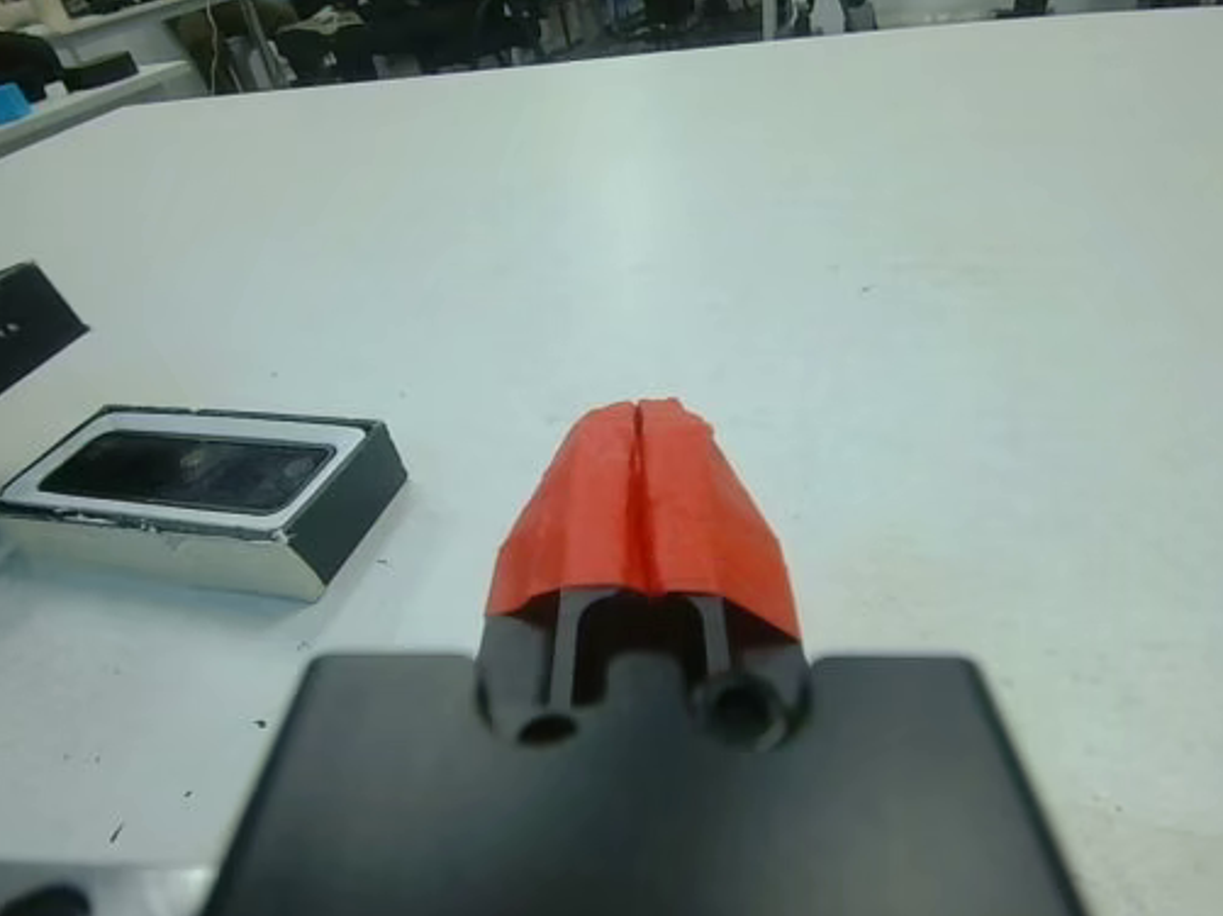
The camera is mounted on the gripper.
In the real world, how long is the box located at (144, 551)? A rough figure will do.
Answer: approx. 11 centimetres
